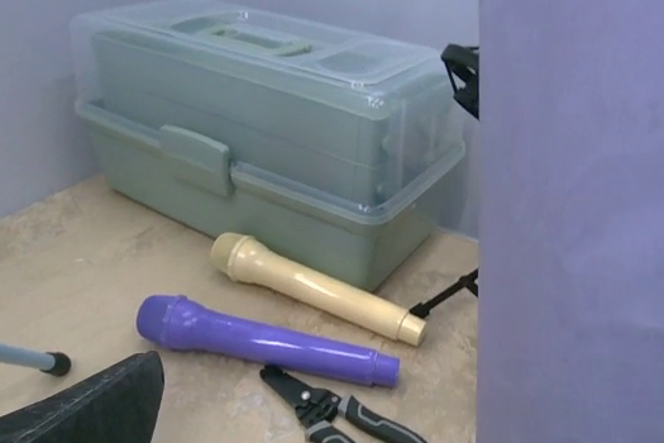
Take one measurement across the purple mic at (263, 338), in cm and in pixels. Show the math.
Real size ≈ 23.0 cm
Edges: (138, 315), (398, 363)
Apparent size = √((398 - 138)² + (363 - 315)²) = 264 px
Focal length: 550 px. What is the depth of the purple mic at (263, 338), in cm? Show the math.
Distance from the camera = focal length · real size / apparent size = 550 · 23.0 / 264 = 47.9 cm
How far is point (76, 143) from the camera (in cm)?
70.4
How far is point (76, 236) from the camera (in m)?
0.631
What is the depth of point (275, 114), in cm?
49.9
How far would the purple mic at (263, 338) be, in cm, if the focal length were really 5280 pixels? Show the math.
Distance from the camera = focal length · real size / apparent size = 5280 · 23.0 / 264 = 460.0 cm
